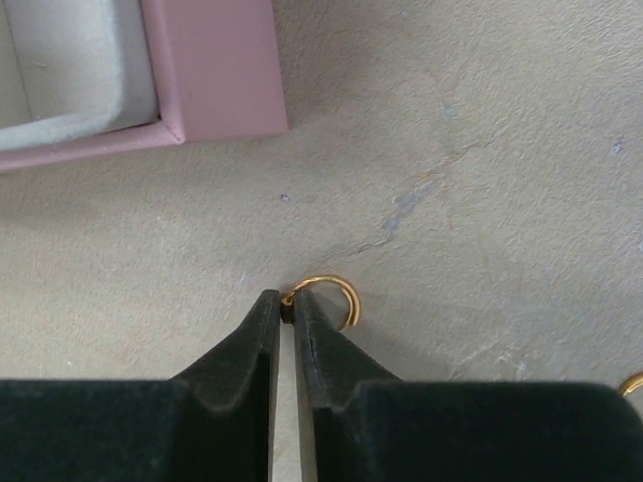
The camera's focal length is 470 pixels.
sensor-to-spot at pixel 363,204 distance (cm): 14.3
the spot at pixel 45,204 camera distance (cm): 15.6
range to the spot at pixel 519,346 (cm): 14.7
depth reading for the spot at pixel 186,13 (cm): 6.8
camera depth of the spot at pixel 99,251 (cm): 15.8
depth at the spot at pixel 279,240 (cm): 14.8
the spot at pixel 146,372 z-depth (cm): 16.7
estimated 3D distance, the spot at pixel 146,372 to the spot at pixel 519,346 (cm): 12.7
